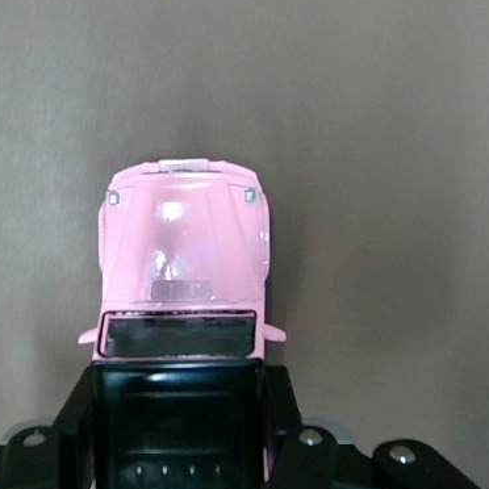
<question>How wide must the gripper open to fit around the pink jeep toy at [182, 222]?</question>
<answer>1.9 inches</answer>
